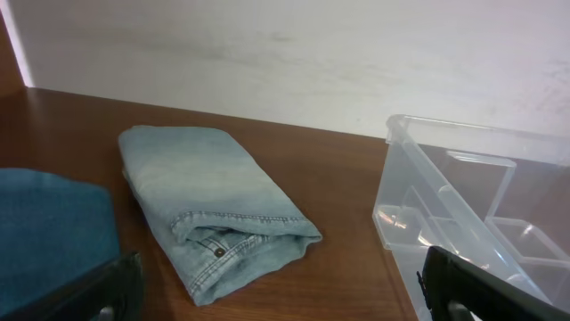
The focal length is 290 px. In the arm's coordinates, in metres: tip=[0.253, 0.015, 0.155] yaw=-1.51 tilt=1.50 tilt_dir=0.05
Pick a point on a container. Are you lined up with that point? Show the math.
Container: pixel (474, 197)
Where the gripper would land if lowered vertically: below the picture
Offset right in the picture ~ 0.274 m
Offset up in the picture ~ 0.247 m
Picture right, in the arm's axes = (cos(yaw), sin(yaw)) = (cos(-1.51), sin(-1.51)) = (0.061, -0.998)
Picture up, in the arm's axes = (-sin(yaw), cos(yaw)) = (0.998, 0.061)
Move = offset right * picture right + offset up * picture up = 0.274 * (0.061, -0.998) + 0.247 * (0.998, 0.061) = (0.263, -0.258) m
Target = tip + move = (0.253, 0.015) + (0.263, -0.258) = (0.516, -0.243) m
Distance to move = sqrt(0.263**2 + (-0.258)**2) = 0.368 m
Lined up (within 0.02 m)? 0.368 >= 0.02, so no
